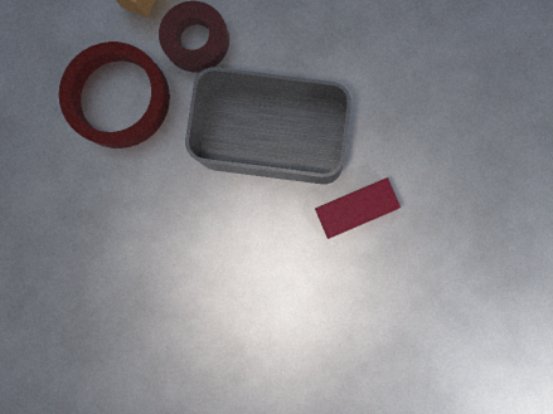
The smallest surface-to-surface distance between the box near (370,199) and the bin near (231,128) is 0.7 in.
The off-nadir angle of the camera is 6°.
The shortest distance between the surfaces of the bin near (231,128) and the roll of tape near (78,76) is 1.4 in.
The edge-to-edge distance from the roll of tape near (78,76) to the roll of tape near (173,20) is 0.5 in.
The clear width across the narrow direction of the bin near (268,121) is 3.2 in.
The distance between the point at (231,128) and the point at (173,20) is 4.6 in.
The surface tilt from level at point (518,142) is 0°.
